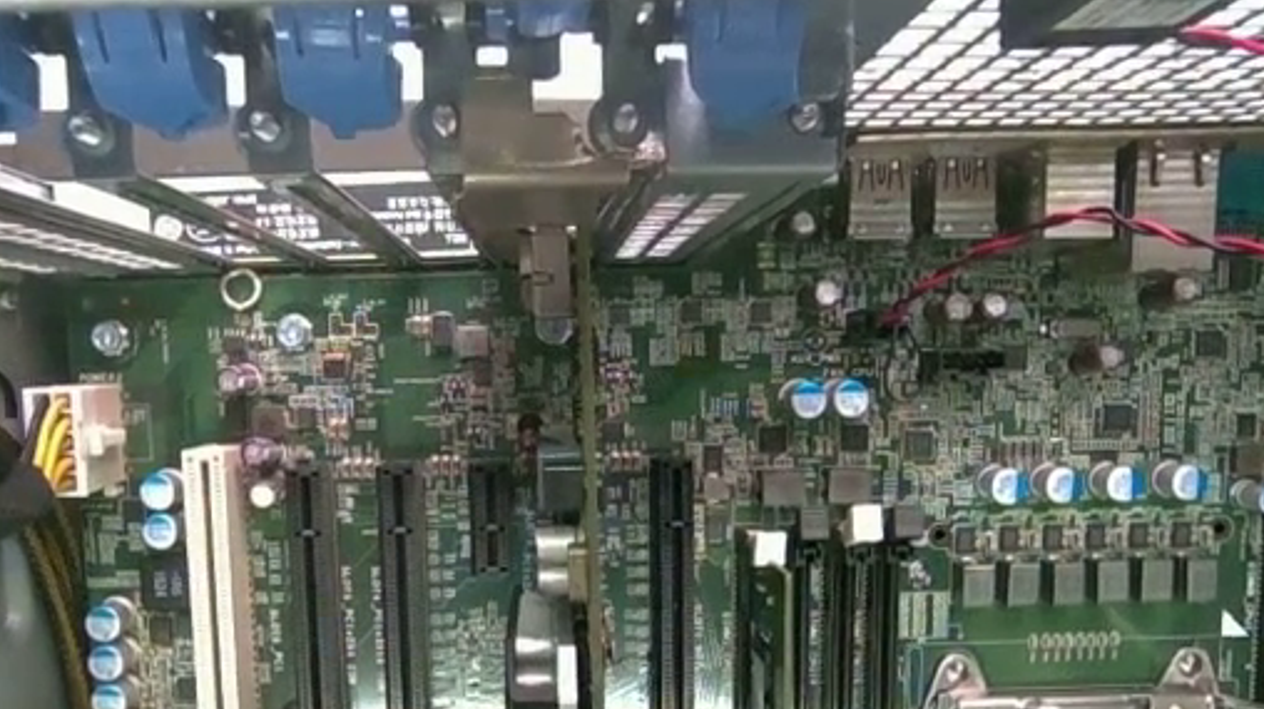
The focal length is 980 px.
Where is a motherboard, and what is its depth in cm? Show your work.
Pixel: (929, 595)
Edge pixels: (88, 545), (1261, 607)
Size in pixels = √((1261 - 88)² + (607 - 545)²) = 1175 px
Physical size ≈ 27.4 cm
Depth = focal length · physical size / size in pixels = 980 · 27.4 / 1175 = 22.9 cm
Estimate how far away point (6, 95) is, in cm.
10.0
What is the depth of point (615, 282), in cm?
21.9
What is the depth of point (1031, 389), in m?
0.223
